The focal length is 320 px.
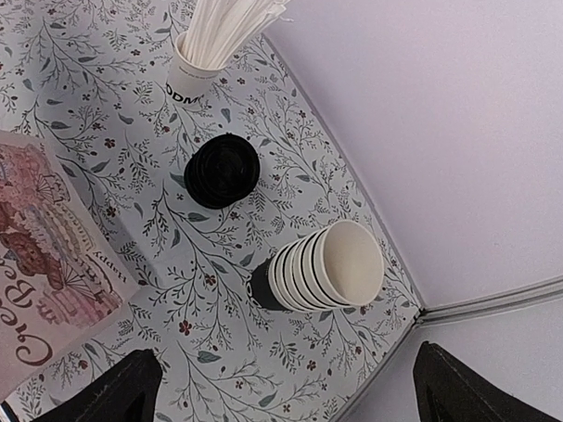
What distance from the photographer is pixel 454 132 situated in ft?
1.637

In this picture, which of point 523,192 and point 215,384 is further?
point 523,192

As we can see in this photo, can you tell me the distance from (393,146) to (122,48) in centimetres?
54.9

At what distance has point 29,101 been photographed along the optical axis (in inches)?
13.60

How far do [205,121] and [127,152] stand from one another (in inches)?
5.82

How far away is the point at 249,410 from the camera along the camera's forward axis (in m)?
0.377

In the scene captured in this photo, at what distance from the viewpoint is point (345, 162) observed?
0.662 metres

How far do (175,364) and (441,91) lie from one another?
59.9cm

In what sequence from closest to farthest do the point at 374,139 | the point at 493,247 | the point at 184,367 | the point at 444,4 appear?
the point at 184,367 < the point at 444,4 < the point at 493,247 < the point at 374,139

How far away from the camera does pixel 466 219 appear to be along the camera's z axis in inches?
21.30

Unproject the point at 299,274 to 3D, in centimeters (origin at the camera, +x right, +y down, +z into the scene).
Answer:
(1.8, 6.4, 31.2)

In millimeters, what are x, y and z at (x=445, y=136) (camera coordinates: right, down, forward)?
(300, -135, 514)

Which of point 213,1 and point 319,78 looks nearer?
point 213,1

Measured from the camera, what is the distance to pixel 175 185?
0.438m

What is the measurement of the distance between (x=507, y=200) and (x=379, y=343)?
0.354 meters

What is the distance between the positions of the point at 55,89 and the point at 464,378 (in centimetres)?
55.1

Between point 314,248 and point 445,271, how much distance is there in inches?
17.90

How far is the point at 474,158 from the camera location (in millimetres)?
489

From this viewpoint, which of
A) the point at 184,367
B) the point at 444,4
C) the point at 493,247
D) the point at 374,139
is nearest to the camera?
the point at 184,367

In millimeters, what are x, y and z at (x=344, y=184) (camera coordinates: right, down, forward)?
(128, -55, 634)

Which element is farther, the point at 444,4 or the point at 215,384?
the point at 444,4

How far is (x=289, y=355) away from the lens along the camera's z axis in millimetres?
440

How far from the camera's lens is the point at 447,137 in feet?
1.682
